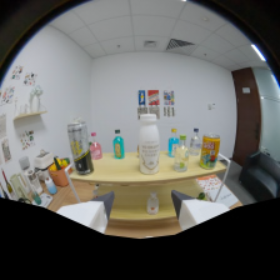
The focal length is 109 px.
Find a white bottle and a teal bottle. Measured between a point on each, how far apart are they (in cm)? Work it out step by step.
White bottle: at (148, 144), depth ≈ 25.1 cm
Teal bottle: at (118, 144), depth ≈ 36.0 cm
Gap in the image plane ≈ 9.2 cm
Depth gap = 36.0 − 25.1 = 10.9 cm
Distance = √(gap in the image plane² + depth gap²) = √(9.2² + 10.9²) = 14.3 cm
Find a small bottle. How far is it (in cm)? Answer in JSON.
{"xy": [152, 203], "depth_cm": 29.7}
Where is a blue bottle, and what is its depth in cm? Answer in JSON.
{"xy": [174, 143], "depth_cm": 35.3}
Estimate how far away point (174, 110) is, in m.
1.991
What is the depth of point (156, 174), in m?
0.271
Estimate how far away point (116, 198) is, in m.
0.398
